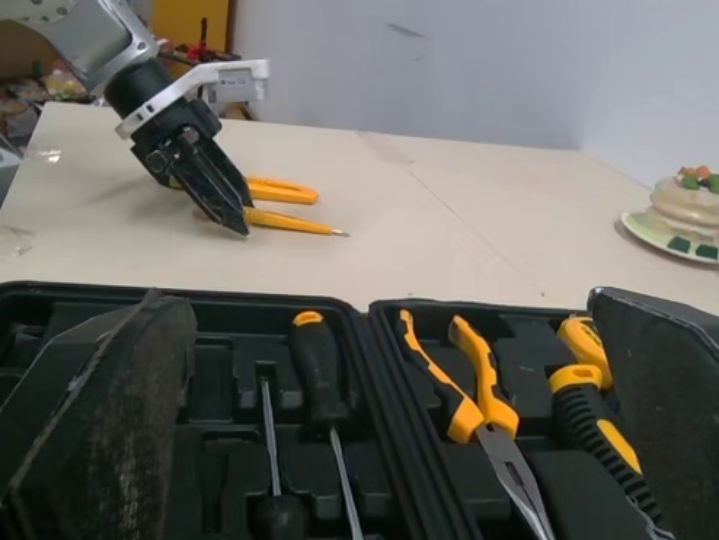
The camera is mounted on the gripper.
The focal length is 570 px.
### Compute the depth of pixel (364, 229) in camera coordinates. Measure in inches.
That's 19.9 inches.

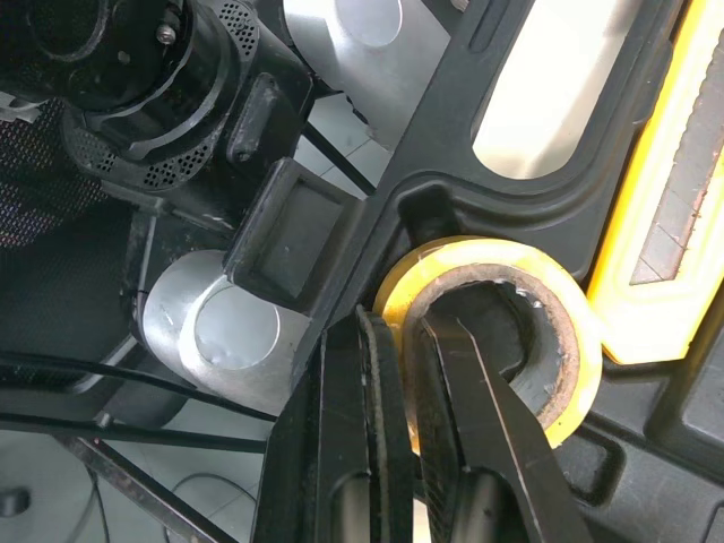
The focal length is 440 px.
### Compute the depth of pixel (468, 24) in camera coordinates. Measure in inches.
That's 4.4 inches.

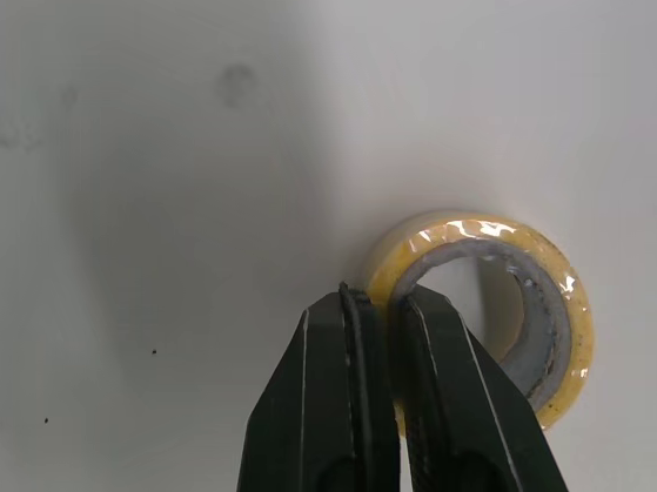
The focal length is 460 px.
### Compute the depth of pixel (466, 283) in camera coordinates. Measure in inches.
That's 4.1 inches.

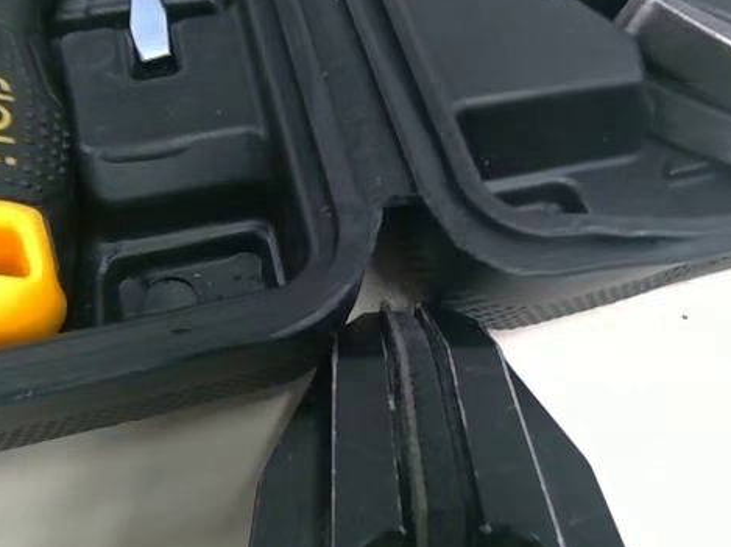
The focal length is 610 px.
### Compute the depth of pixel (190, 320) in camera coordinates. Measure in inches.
That's 2.8 inches.

